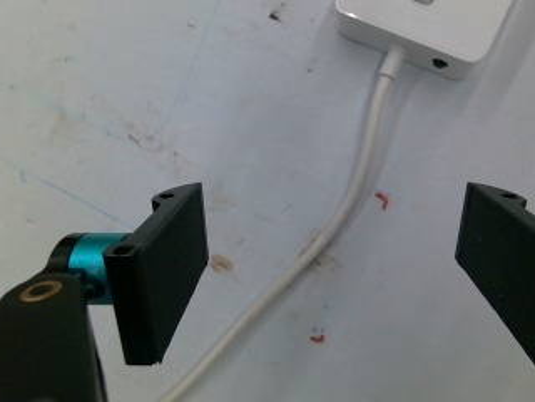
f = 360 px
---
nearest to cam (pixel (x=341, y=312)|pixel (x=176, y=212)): Pixel (x=176, y=212).
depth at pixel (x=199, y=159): 24.8 centimetres.
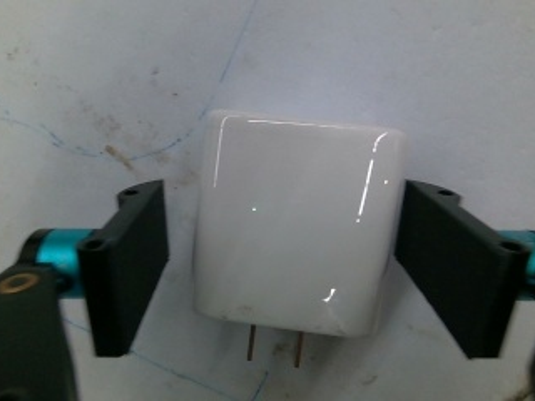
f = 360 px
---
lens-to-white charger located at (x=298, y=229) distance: 8.8 centimetres.
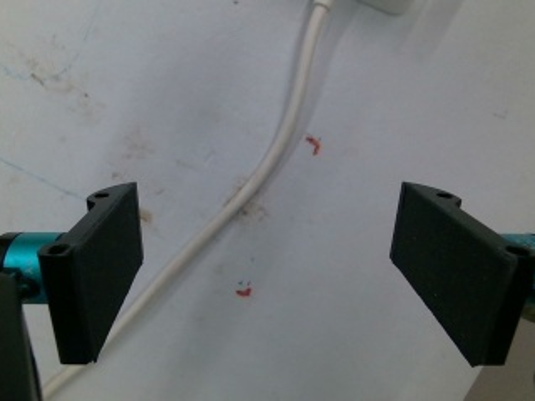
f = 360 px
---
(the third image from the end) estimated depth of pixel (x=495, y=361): 20.2 centimetres.
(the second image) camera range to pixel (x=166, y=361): 11.5 centimetres.
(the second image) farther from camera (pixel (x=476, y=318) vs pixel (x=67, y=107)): Pixel (x=67, y=107).
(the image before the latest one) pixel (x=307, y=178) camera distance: 8.7 centimetres.
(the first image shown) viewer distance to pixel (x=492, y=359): 20.2 centimetres.
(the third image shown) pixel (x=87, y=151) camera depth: 21.4 centimetres.
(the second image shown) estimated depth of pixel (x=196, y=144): 10.7 centimetres.
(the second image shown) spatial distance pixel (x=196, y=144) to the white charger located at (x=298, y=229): 4.1 centimetres.
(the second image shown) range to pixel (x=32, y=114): 10.6 centimetres.
